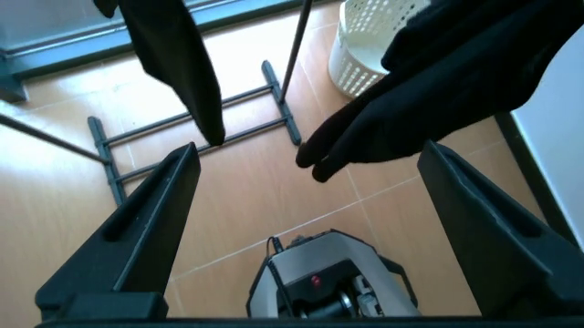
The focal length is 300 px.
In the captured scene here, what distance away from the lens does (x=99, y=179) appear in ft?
3.865

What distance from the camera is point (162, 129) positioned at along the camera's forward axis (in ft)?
4.088

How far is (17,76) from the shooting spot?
1182 millimetres

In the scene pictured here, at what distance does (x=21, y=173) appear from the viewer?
3.770 feet

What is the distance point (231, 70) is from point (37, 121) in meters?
0.807

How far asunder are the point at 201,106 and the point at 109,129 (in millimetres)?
903

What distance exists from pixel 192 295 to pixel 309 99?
0.953 m

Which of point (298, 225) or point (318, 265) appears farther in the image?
point (298, 225)

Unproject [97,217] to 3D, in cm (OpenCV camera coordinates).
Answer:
(-74.3, 22.2, 114.8)

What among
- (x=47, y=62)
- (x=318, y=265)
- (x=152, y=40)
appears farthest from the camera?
(x=47, y=62)

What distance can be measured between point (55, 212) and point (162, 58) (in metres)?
0.987

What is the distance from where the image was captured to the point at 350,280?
3.485ft

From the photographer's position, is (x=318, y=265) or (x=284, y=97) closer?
(x=318, y=265)

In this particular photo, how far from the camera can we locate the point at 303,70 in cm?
137.8

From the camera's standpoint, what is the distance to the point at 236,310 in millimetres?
1150

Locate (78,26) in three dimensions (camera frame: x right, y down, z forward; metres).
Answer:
(-0.844, -0.539, 1.195)

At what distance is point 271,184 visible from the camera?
126.0 cm

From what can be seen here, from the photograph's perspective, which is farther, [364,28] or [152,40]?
[364,28]

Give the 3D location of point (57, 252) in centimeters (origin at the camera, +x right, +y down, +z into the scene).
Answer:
(-86.9, 35.1, 111.1)

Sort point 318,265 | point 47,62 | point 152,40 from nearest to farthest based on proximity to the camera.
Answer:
point 152,40, point 318,265, point 47,62

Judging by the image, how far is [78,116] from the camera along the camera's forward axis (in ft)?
3.989

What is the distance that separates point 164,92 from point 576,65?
1601 mm

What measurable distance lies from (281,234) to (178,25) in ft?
3.211
